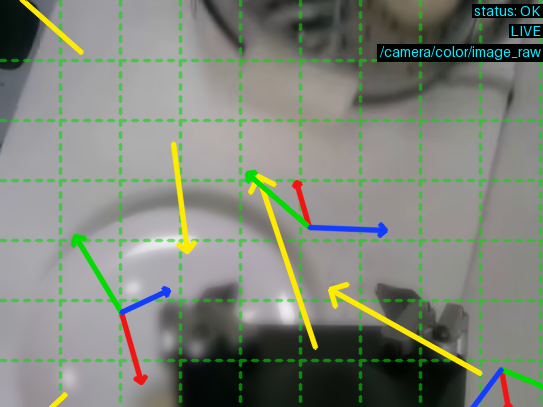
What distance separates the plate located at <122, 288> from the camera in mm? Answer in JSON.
{"answer_mm": 413}
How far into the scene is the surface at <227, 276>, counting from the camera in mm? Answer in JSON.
{"answer_mm": 434}
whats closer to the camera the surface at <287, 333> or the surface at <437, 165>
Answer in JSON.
{"answer": "surface at <287, 333>"}
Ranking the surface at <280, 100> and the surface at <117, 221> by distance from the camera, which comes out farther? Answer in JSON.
{"answer": "surface at <117, 221>"}
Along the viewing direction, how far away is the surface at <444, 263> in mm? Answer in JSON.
{"answer_mm": 491}
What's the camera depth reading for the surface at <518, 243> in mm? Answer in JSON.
{"answer_mm": 433}
